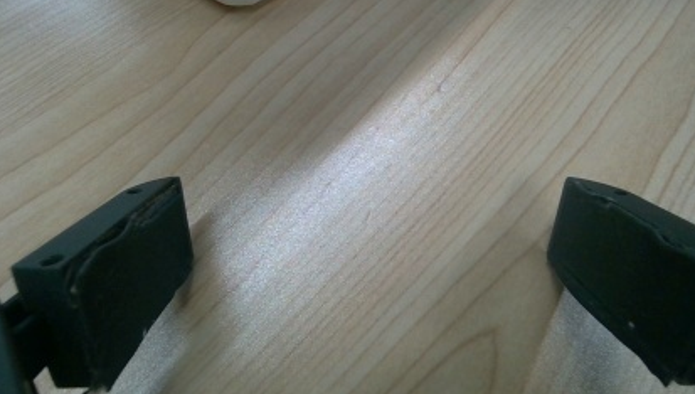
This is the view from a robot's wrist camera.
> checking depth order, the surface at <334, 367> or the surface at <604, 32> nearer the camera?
the surface at <334, 367>
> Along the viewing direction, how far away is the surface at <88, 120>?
Maybe 11.4cm.
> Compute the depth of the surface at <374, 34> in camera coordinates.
The depth is 13.0cm.
